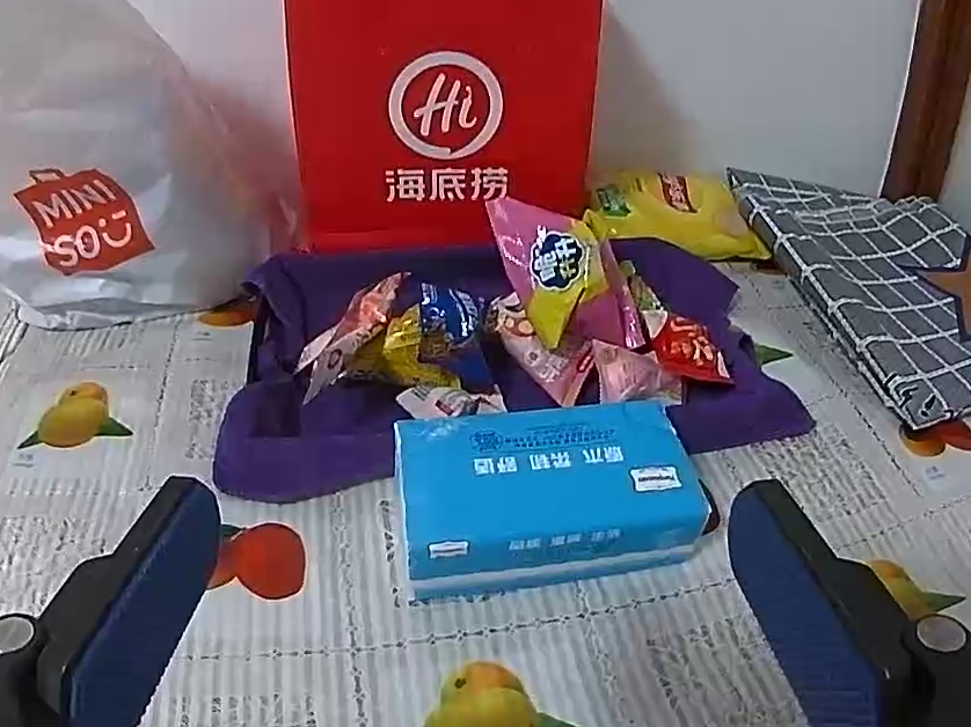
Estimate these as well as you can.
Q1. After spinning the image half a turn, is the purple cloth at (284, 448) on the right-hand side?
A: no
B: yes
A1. B: yes

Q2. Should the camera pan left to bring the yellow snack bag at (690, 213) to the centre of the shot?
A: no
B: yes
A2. A: no

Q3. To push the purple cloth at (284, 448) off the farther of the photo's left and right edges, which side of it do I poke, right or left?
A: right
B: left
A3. B: left

